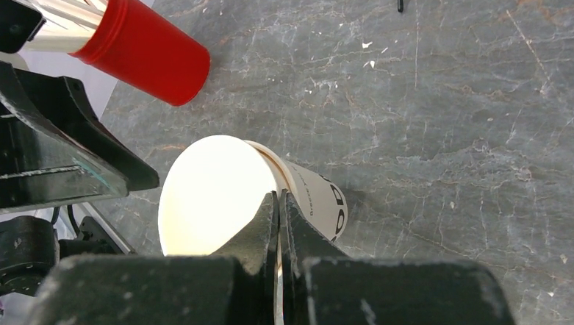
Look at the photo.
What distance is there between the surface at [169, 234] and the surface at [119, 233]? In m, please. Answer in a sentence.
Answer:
The distance is about 0.36 metres.
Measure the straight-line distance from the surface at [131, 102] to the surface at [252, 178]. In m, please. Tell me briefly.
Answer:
Around 0.50 metres.
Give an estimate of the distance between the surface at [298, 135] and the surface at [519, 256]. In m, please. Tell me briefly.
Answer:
~0.22 metres
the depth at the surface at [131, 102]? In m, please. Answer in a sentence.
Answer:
The camera is 0.57 metres from the surface at [131, 102].
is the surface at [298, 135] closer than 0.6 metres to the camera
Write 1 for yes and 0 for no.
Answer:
1
